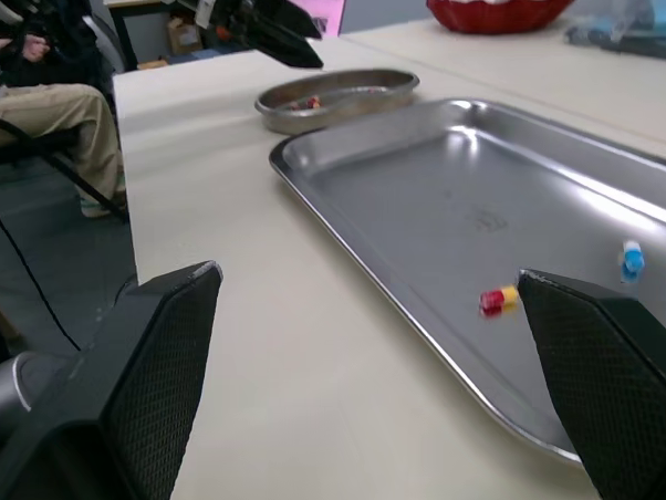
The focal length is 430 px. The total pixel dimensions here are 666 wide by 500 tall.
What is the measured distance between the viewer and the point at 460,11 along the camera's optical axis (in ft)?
2.236

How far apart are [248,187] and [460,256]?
0.568 ft

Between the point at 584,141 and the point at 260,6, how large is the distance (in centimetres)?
29.9

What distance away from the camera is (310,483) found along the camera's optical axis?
0.474 feet

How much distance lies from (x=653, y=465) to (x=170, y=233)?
28.0cm

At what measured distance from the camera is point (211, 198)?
324 mm

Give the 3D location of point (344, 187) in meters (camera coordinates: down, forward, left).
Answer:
(-0.047, 0.320, -0.008)

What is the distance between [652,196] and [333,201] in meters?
0.199

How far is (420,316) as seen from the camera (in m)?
0.179

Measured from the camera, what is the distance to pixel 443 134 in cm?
37.6

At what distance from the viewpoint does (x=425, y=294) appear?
21.8 cm

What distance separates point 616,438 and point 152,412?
2.88 inches

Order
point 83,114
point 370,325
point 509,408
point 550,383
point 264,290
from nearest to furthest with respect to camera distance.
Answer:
point 550,383 < point 509,408 < point 370,325 < point 264,290 < point 83,114

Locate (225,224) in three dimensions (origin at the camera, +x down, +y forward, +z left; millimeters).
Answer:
(-18, 293, 74)

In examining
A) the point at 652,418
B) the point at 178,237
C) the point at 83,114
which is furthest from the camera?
the point at 83,114

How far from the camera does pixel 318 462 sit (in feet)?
0.494

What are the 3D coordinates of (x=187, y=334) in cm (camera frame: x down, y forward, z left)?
(1.6, 8.0, 2.7)

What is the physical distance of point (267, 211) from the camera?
0.984ft

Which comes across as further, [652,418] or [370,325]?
[370,325]

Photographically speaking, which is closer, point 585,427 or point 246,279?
point 585,427

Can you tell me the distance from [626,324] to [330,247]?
0.196 m

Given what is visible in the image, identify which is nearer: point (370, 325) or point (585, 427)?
point (585, 427)

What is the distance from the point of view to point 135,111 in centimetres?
53.1
